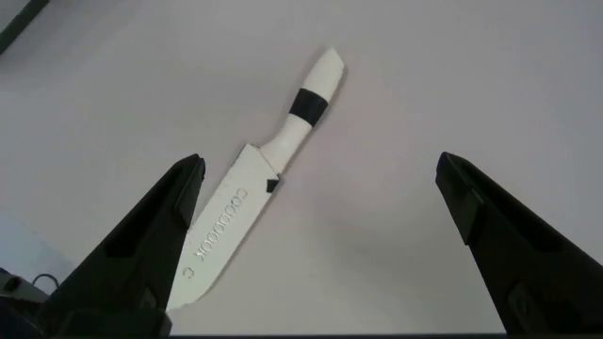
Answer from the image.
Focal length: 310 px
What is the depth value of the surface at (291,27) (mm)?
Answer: Roughly 244 mm.
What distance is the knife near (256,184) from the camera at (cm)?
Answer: Looks like 24.0 cm.
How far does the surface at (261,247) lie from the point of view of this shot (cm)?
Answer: About 24.1 cm.
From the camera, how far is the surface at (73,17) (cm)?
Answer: Approximately 25.2 cm.
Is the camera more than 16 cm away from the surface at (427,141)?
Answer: Yes.
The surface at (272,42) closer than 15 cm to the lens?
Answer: No.
